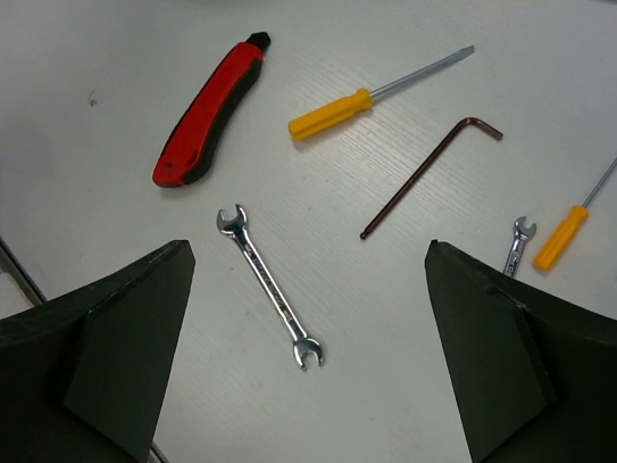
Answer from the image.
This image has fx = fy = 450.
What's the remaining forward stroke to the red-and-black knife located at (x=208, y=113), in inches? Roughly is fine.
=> 8 in from the fingertips.
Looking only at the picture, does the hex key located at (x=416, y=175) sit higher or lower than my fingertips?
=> The hex key located at (x=416, y=175) is higher in the picture.
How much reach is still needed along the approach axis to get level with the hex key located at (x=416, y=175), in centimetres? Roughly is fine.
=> About 14 cm.
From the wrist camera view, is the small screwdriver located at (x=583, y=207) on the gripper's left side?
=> nope
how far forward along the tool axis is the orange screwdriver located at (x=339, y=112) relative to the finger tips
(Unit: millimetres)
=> About 186 mm, forward only.
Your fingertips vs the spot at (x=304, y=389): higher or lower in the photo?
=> In the photo, the fingertips appear higher than the spot at (x=304, y=389).
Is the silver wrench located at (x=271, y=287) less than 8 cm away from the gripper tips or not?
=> nope
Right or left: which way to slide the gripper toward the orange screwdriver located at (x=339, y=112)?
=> Right, no doubt.
